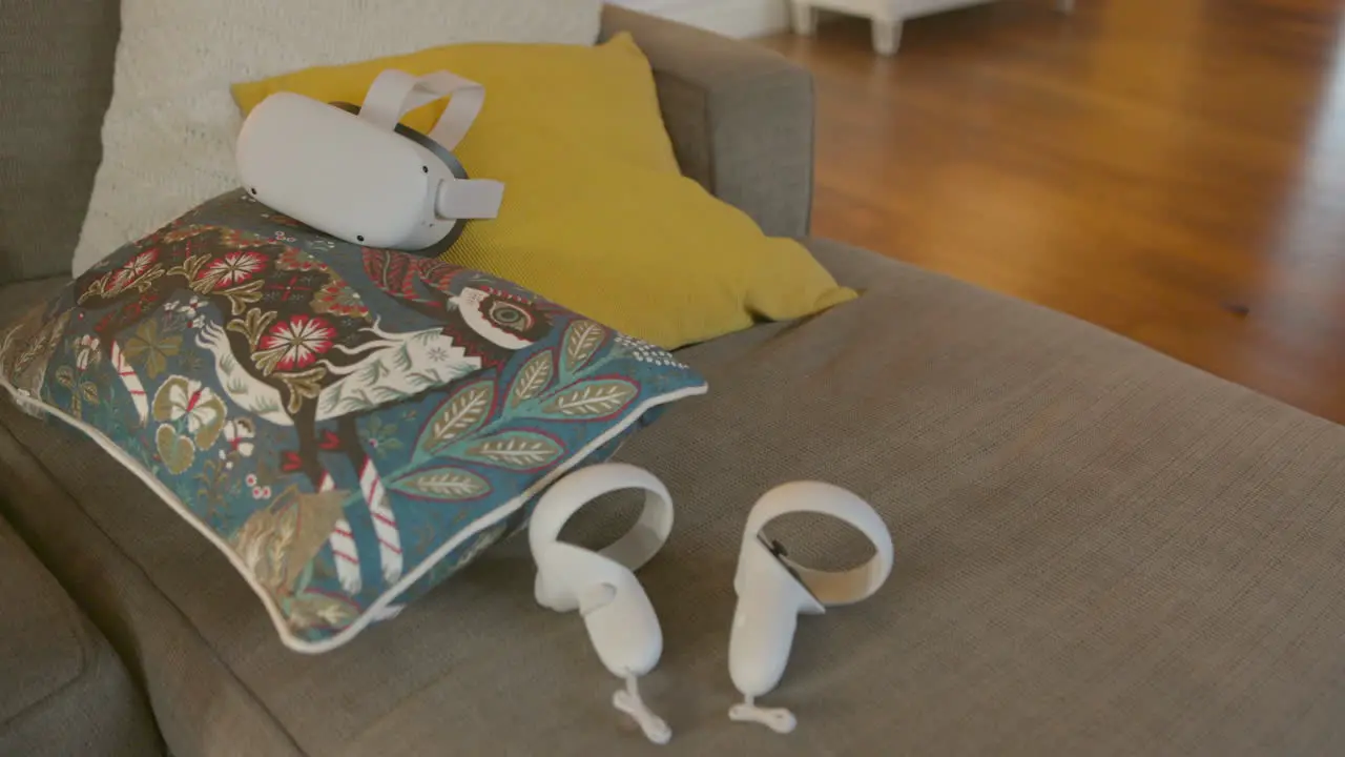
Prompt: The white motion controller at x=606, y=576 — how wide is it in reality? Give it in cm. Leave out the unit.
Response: 9.0

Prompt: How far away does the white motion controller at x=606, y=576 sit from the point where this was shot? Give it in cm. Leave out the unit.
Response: 122.0

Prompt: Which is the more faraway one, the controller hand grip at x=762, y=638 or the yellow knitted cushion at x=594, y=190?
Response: yellow knitted cushion

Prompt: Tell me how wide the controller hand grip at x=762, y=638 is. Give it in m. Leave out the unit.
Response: 0.039

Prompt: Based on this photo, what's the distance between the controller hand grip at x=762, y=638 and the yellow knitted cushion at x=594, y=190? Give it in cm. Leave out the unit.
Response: 50.4

